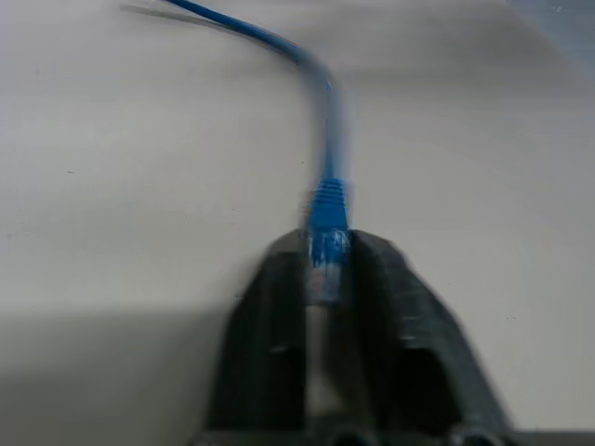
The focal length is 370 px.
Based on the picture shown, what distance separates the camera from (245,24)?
0.579 ft

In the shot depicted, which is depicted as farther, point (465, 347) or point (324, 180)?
point (324, 180)

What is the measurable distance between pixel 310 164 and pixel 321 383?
0.07 meters

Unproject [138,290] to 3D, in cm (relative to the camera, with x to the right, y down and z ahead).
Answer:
(-4.1, 1.7, 9.5)

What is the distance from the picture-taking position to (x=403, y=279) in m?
0.07

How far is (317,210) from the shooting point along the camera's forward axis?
105 millimetres

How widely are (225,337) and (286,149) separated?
0.07m

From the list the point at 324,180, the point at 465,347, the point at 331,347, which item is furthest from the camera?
the point at 324,180

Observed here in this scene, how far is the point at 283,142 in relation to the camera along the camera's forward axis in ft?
0.41

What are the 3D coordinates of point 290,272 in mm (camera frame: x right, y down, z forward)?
(-1, 10, 76)

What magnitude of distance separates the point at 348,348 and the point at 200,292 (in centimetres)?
4.0

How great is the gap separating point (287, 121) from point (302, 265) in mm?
69

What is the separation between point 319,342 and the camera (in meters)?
0.09

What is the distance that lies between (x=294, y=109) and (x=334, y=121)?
1.6 centimetres

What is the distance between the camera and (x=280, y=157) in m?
0.12

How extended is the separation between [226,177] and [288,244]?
0.04m

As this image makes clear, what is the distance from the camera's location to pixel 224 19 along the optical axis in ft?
0.59

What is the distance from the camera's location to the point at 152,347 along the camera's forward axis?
0.09 m

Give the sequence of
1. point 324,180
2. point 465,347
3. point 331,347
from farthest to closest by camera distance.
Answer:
point 324,180 → point 331,347 → point 465,347

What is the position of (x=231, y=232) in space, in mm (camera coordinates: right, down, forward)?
(-18, 2, 106)

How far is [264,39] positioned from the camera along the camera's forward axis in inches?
6.68

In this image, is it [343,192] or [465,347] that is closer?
[465,347]
